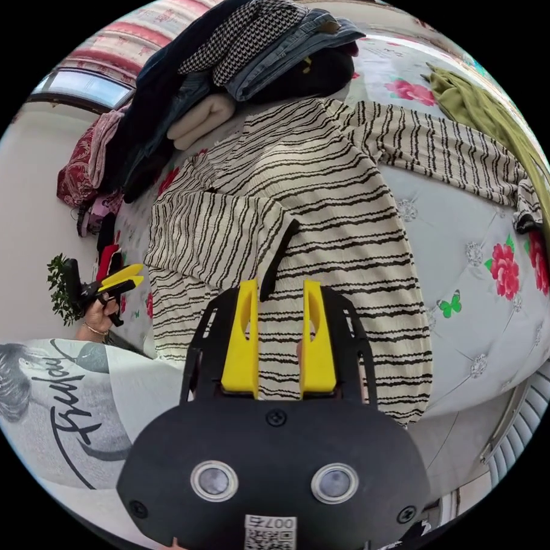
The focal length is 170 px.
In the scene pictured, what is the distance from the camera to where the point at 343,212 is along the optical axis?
0.610 ft

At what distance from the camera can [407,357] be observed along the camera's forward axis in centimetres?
13.4

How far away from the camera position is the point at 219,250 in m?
0.258

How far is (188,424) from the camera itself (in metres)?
0.037

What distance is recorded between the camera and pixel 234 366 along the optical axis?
63 mm

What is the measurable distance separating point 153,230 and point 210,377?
0.476m

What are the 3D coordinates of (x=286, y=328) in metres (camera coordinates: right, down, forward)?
(0.014, 0.065, 0.201)

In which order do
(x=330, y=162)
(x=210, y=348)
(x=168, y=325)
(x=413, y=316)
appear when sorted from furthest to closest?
(x=168, y=325), (x=330, y=162), (x=413, y=316), (x=210, y=348)

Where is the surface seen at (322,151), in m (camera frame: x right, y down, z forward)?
(0.068, -0.178, 0.206)

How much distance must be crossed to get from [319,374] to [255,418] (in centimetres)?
3.1

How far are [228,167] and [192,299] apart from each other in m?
0.260

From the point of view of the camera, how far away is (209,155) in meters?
0.334

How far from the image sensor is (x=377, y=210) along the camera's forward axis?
0.169m

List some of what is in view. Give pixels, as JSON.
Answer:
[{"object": "olive green garment", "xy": [493, 117]}]

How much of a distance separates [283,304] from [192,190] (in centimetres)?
33.6

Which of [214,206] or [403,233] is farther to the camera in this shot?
[214,206]

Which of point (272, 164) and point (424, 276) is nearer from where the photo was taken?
point (424, 276)

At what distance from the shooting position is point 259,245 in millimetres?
225
